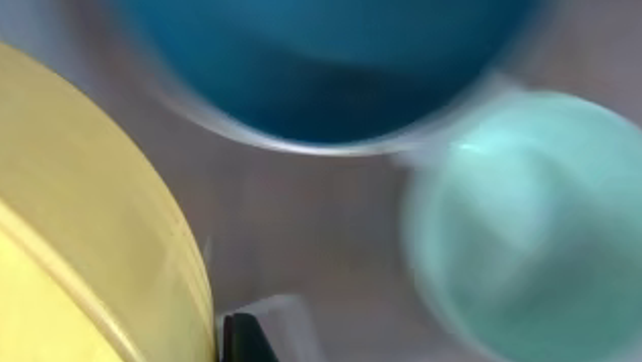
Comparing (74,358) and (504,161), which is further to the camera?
(504,161)

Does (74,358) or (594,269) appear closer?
(74,358)

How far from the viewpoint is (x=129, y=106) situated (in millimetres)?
329

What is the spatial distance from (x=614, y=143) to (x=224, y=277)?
198 mm

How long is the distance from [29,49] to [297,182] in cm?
15.6

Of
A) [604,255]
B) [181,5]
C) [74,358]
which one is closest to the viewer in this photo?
[74,358]

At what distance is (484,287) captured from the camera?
35.1 cm

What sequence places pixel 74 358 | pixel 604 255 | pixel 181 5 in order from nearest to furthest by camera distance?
1. pixel 74 358
2. pixel 181 5
3. pixel 604 255

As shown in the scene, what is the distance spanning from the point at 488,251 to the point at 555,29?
12.3cm

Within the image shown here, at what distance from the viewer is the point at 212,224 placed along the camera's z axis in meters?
0.33

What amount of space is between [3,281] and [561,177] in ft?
0.98

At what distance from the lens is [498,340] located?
34.2 cm

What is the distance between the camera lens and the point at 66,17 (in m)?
0.33

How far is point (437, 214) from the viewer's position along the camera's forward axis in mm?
352

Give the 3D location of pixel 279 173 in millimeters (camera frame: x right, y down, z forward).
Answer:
(-22, -4, 341)

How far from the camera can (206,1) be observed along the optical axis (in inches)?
12.14

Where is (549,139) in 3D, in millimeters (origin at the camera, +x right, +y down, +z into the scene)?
(114, -22, 356)

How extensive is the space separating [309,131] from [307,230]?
7.2cm

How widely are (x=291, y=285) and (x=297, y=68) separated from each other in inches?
4.29

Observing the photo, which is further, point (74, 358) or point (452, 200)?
point (452, 200)

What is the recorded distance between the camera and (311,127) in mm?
290

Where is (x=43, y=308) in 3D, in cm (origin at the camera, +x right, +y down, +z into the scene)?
(-5.4, 2.5, 12.4)

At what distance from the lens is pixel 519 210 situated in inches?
14.06
